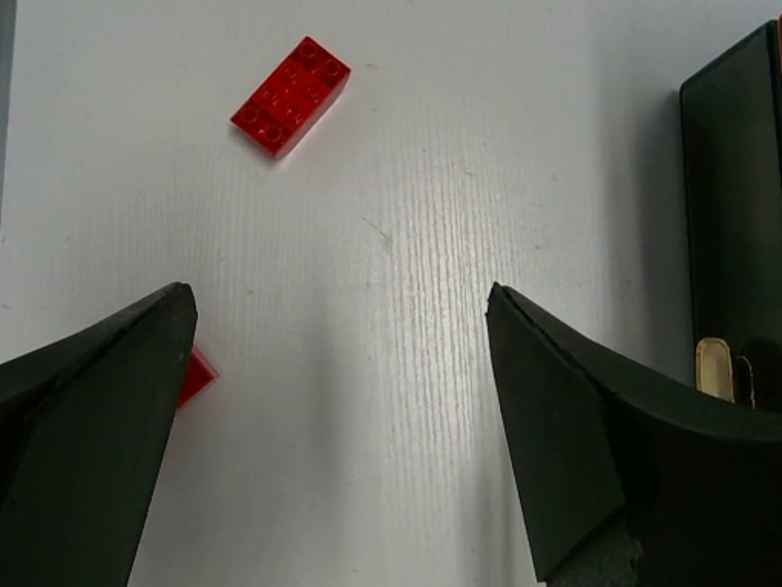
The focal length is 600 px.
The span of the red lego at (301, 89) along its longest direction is 2.4 in.
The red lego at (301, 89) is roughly 1.3 in across.
